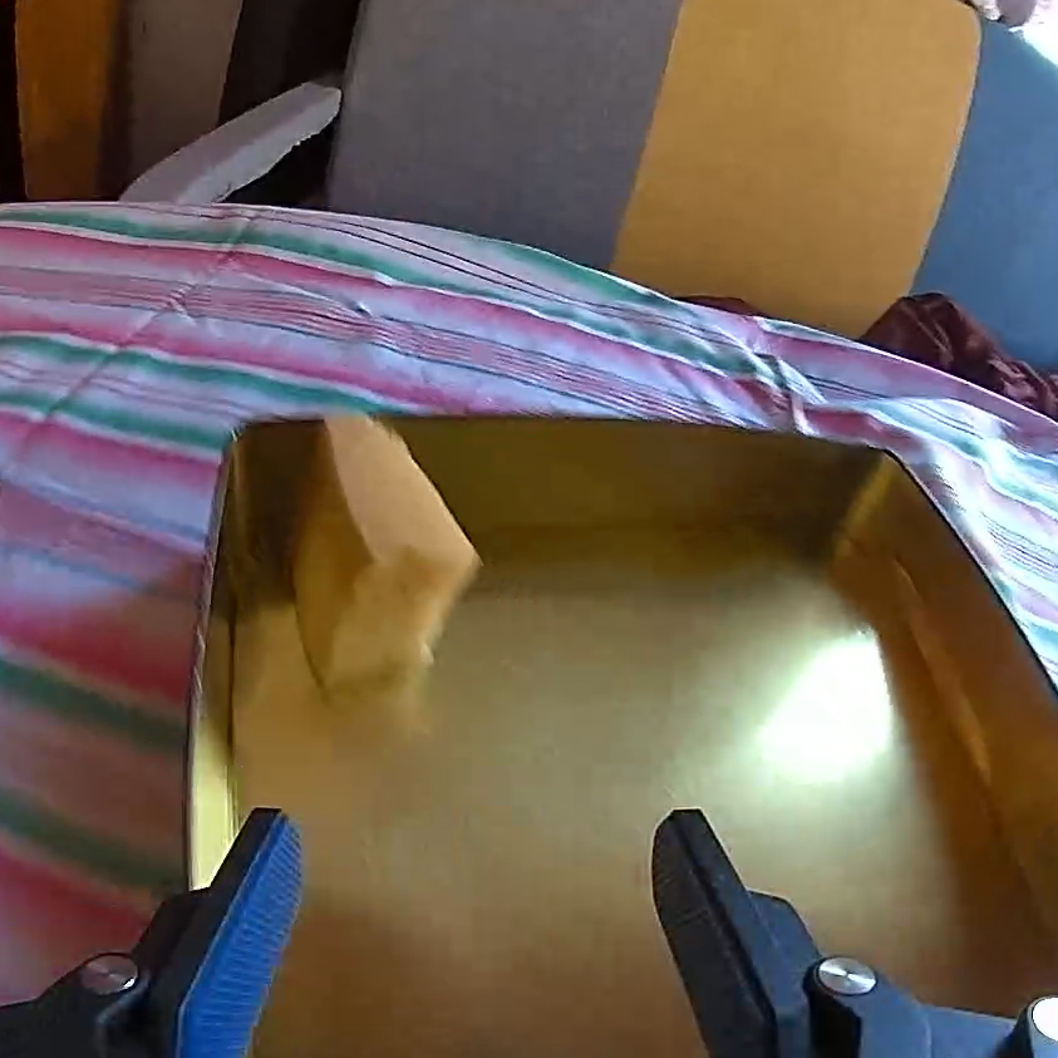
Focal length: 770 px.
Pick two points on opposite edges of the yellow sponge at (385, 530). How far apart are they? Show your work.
True size ≈ 8.7 cm
Edges: (385, 424), (385, 695)
Size in pixels = 695 − 424 = 271 px
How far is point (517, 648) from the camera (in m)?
0.266
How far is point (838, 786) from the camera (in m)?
0.249
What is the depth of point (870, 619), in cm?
30.3
